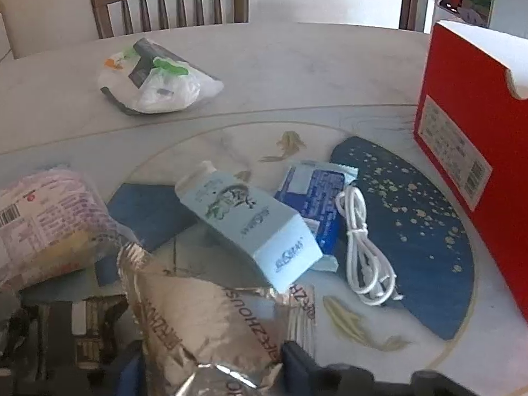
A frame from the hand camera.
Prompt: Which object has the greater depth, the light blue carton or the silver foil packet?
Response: the light blue carton

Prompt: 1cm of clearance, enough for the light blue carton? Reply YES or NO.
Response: NO

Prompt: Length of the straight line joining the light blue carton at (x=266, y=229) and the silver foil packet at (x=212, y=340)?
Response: 6.7cm

